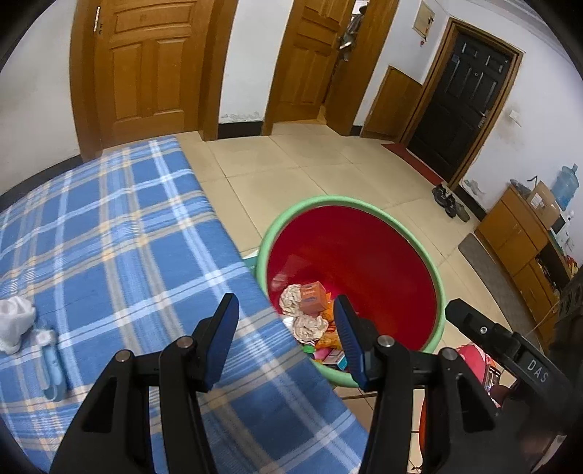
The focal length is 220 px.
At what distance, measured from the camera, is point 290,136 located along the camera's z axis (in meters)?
1.698

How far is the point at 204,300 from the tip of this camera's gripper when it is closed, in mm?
72

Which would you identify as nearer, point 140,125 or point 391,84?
point 140,125

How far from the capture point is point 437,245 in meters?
1.234

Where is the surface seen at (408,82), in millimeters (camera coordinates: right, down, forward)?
(1294, -1720, 1715)

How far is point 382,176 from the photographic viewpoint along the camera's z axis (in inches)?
64.57

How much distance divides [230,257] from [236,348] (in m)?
0.079

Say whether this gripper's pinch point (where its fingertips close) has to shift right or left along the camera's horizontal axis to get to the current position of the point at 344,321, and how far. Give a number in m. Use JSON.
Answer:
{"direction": "right", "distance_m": 0.026}

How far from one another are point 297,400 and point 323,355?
0.991 ft

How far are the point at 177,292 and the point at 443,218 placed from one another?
6.262 ft

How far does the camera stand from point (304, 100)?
1.882 m

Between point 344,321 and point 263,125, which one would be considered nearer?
point 344,321

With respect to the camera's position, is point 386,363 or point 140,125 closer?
point 386,363

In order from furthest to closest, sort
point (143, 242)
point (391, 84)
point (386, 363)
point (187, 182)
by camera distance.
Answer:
point (391, 84) > point (187, 182) > point (143, 242) > point (386, 363)

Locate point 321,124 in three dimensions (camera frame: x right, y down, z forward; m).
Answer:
(0.337, -1.222, 2.097)

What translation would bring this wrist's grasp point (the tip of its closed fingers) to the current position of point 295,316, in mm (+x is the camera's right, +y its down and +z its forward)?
(13, 111, 289)

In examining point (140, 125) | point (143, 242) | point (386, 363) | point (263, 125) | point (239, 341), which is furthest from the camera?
point (263, 125)

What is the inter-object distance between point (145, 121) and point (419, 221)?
80.51 inches

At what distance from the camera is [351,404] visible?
0.548 m

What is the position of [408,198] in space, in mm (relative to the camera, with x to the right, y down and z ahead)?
(922, -334, 1535)

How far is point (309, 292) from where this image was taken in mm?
435

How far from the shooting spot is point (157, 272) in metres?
0.164

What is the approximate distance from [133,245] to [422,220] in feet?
5.360

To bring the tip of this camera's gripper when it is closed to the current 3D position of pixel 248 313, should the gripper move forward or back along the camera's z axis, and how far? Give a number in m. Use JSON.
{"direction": "forward", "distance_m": 0.033}

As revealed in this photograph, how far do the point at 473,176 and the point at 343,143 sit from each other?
1.510m

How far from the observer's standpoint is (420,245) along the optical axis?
0.283m

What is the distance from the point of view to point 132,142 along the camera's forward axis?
122.0 centimetres
